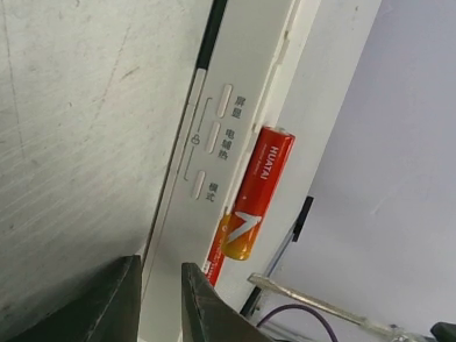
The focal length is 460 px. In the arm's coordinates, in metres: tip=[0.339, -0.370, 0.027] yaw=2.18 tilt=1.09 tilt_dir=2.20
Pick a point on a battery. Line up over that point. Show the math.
Battery: at (273, 144)
Spot straight below the gripper: (132, 257)
Gap right in the picture ≈ 0.037 m
Gap up in the picture ≈ 0.032 m
Picture right, in the arm's axes = (cos(yaw), sin(yaw)) = (cos(2.18), sin(2.18)) = (-0.572, 0.820)
Picture up, in the arm's axes = (-sin(yaw), cos(yaw)) = (-0.820, -0.572)
Move = gap right × picture right + gap up × picture up = 0.037 × (-0.572, 0.820) + 0.032 × (-0.820, -0.572) = (-0.047, 0.012) m
New position = tip + move = (0.339, -0.370) + (-0.047, 0.012) = (0.292, -0.358) m
Distance to move = √((-0.047)² + 0.012²) = 0.049 m
Lined up before moving (within 0.02 m)? 0.049 ≥ 0.02, so no
